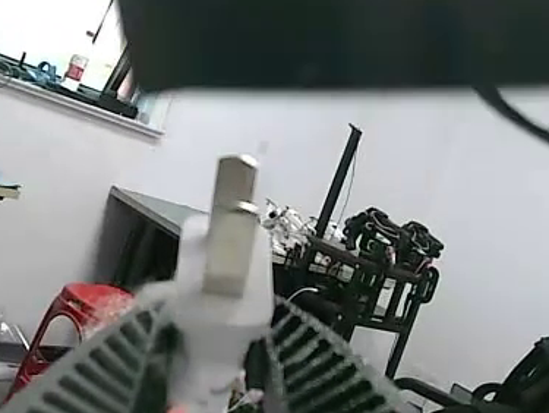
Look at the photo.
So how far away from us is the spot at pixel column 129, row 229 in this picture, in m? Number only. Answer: 1.724
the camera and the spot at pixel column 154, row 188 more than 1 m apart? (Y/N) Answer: Y
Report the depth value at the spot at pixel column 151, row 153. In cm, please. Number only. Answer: 170.1
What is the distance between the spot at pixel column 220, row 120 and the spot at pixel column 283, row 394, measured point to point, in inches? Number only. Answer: 67.8
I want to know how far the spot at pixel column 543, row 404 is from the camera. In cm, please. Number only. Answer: 86.3
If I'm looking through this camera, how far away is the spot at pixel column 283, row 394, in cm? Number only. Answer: 9.9
